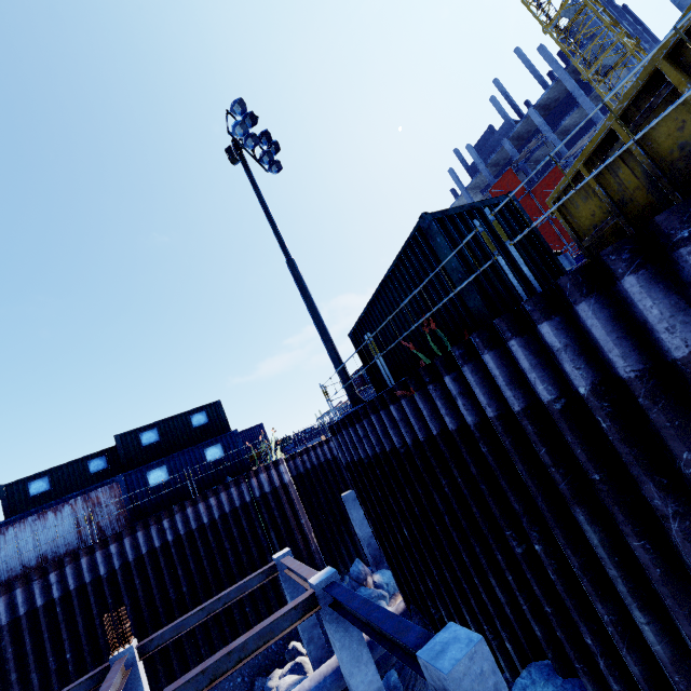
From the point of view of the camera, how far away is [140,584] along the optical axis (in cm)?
1412

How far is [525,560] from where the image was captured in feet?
18.3

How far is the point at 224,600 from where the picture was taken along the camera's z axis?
11.4 metres

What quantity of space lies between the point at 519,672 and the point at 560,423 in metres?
5.76

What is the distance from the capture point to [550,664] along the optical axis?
5832 mm

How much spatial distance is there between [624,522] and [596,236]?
4.23 m

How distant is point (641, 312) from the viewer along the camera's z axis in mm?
3391

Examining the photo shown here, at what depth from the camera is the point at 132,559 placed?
1430 centimetres

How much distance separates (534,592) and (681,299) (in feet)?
17.0

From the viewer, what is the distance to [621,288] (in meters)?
3.51

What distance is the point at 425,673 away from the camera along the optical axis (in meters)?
4.05

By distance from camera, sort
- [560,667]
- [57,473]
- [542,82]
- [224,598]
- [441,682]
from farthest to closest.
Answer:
[542,82], [57,473], [224,598], [560,667], [441,682]

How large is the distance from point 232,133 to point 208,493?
49.6 ft

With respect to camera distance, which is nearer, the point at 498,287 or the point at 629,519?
the point at 629,519

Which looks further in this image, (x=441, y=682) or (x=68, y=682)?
(x=68, y=682)

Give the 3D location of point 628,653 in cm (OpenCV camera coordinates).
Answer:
(368, 400, 448)

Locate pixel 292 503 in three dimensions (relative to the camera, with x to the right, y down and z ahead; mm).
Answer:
(-2683, 7940, 17344)

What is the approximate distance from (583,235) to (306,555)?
17.2 metres

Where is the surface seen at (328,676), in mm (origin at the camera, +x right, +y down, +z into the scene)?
(-434, 8575, 8953)

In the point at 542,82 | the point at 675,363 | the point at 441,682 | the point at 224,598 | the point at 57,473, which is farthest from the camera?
the point at 542,82

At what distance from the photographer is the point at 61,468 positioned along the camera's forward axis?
20.5 metres

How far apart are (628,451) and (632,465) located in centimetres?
16

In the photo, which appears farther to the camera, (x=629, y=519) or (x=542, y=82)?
(x=542, y=82)
